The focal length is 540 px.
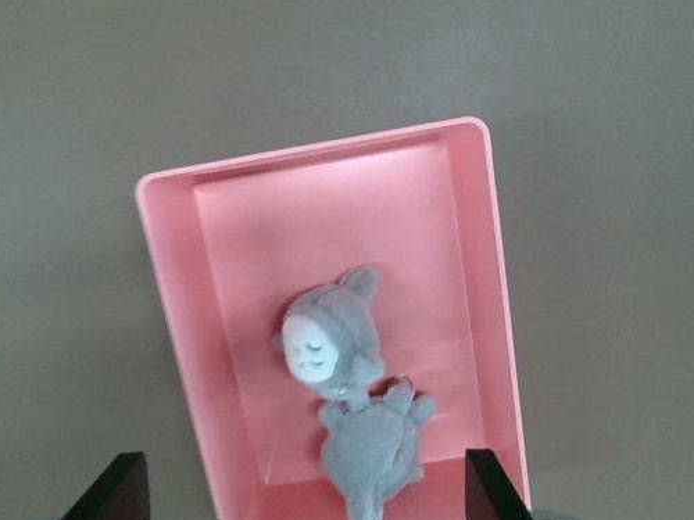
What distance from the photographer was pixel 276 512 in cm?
48.5

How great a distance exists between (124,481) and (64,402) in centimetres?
43.1

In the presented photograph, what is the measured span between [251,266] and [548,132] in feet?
0.914

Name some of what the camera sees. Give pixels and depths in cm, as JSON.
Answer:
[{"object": "grey plush toy", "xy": [346, 394], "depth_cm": 43.8}, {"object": "pink bin", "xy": [263, 228], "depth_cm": 46.8}]

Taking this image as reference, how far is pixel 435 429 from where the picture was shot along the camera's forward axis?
50.8cm

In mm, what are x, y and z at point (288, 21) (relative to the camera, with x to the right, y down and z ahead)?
(-48, -193, 433)

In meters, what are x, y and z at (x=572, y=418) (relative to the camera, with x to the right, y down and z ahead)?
(0.212, 0.149, 0.504)

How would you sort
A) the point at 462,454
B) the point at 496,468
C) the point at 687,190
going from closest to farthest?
the point at 496,468
the point at 687,190
the point at 462,454

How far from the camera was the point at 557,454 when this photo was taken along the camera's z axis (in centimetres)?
51.2

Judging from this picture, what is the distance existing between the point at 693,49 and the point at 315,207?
33.5 centimetres

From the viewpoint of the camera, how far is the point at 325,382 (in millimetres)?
421

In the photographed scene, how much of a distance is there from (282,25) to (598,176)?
0.293 m

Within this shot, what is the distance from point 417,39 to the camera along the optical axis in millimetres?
436

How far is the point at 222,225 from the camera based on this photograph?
468 mm

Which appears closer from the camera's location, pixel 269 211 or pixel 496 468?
pixel 496 468

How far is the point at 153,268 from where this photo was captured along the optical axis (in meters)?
0.474

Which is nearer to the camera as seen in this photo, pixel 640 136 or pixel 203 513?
pixel 640 136

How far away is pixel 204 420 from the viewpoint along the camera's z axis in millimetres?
412
